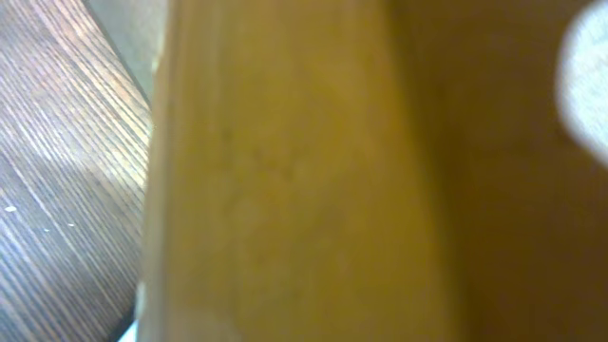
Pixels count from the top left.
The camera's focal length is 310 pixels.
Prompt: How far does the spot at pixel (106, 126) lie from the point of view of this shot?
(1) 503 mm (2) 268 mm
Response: 2

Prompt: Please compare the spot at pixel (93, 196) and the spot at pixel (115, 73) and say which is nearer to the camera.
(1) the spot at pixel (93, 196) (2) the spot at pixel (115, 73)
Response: 1

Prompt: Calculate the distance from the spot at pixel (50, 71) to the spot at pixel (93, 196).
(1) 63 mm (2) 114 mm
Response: 2

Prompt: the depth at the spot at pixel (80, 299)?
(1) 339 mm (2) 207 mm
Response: 2

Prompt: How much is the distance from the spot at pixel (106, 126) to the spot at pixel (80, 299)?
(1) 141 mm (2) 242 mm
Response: 1

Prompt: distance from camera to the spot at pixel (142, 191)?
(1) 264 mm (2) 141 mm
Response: 1

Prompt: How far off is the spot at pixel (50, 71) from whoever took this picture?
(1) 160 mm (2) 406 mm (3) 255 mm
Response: 3

